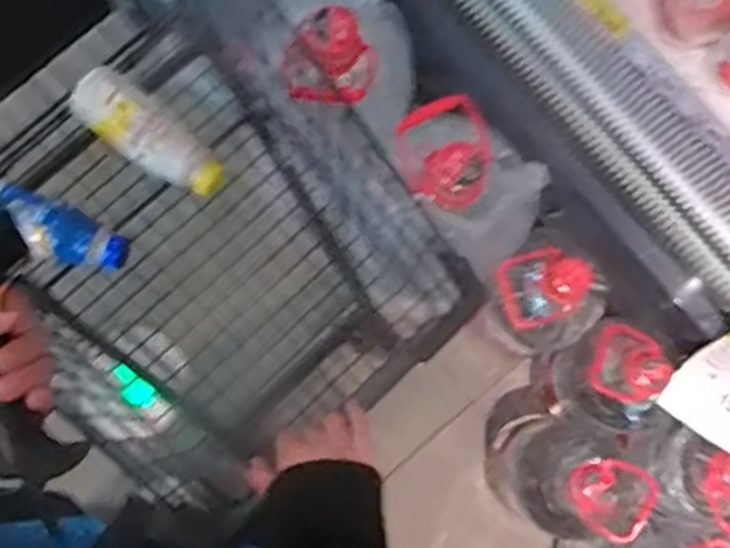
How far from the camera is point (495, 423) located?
4.880 feet

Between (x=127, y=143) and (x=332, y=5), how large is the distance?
30.6cm

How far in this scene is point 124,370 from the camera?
1.03 m

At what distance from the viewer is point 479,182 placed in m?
1.11

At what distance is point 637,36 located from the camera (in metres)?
1.15

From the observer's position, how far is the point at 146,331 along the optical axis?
1.04 meters

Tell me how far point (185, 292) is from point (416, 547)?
65.5 cm

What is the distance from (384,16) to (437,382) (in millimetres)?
601

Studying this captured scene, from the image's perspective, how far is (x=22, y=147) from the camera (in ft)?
3.48

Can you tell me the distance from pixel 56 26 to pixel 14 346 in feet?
1.83

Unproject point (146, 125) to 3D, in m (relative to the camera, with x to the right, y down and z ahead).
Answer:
(-0.257, -0.175, 1.035)

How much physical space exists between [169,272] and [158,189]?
0.10 meters

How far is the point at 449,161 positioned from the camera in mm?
1090

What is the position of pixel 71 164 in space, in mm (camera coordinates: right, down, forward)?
(-375, -141, 1124)

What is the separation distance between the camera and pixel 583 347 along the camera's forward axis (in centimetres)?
123.9

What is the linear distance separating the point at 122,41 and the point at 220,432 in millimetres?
475

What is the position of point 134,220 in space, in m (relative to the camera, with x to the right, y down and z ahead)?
(-0.277, -0.065, 1.062)

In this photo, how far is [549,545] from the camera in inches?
57.66
